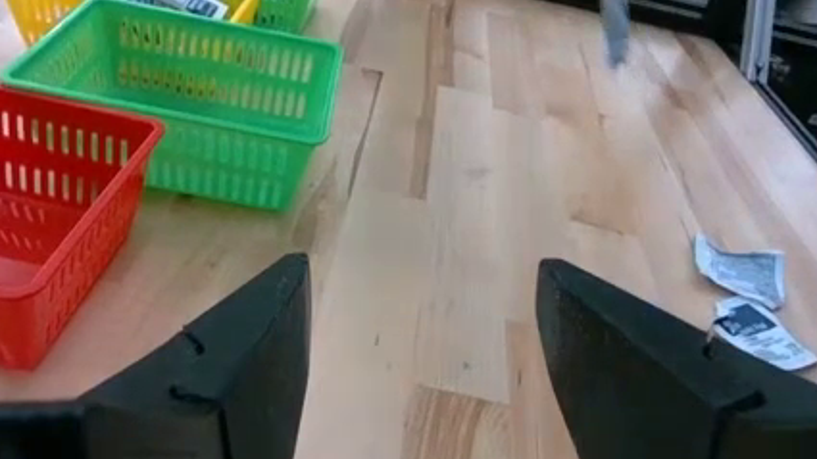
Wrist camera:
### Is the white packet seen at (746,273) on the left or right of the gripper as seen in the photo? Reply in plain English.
The lateral correction needed for the white packet seen at (746,273) is to the right.

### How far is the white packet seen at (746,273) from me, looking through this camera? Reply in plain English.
Measured from the camera, the white packet seen at (746,273) is 37.6 cm away.

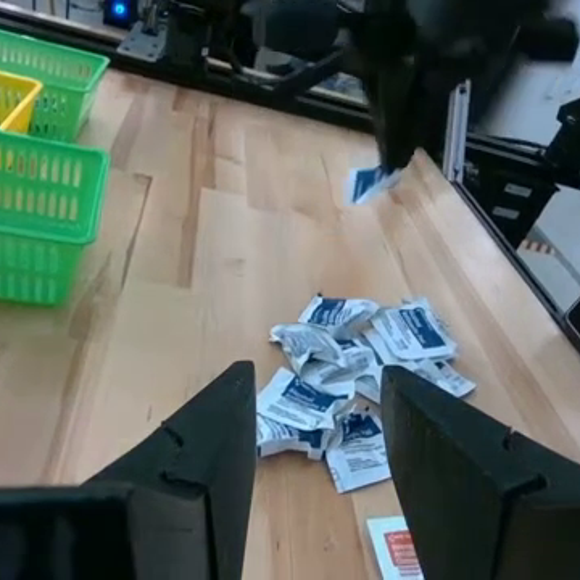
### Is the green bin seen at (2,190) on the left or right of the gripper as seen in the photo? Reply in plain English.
The lateral correction needed for the green bin seen at (2,190) is to the left.

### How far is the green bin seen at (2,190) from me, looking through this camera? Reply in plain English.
Measured from the camera, the green bin seen at (2,190) is 35.7 cm away.

